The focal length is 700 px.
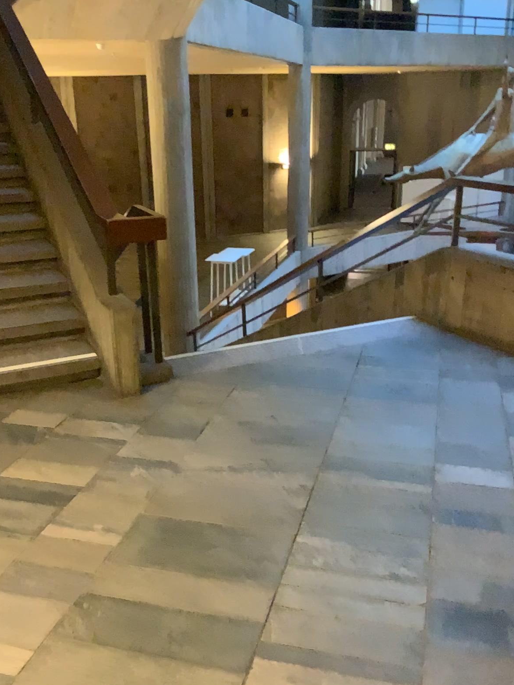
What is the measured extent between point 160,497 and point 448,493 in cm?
112

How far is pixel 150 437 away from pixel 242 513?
77cm

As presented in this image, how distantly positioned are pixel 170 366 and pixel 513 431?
188 cm

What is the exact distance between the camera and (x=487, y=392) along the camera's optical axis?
142 inches

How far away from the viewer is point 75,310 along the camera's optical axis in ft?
13.4

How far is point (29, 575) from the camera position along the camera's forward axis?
225 cm

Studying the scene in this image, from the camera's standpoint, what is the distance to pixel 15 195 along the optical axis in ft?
15.8

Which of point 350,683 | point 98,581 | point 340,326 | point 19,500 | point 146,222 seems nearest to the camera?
point 350,683

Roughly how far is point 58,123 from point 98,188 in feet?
3.17

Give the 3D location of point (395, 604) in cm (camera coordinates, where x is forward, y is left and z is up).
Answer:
(210, -42, -79)

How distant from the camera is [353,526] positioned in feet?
8.21

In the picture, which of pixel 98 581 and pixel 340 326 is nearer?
pixel 98 581

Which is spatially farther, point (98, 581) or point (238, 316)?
point (238, 316)

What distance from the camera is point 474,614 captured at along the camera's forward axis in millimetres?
2048

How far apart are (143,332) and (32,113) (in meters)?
1.84

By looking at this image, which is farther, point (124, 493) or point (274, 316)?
point (274, 316)

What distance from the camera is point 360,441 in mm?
3120

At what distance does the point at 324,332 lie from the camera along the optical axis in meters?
4.61

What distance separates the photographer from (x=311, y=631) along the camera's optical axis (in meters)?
2.00

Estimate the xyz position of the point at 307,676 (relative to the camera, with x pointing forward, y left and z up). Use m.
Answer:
(1.84, -0.13, -0.89)

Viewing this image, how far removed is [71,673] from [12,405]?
1.95m

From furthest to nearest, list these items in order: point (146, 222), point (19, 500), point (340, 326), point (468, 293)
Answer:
point (340, 326), point (468, 293), point (146, 222), point (19, 500)

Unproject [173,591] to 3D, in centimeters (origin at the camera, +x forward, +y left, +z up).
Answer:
(217, 26, -78)
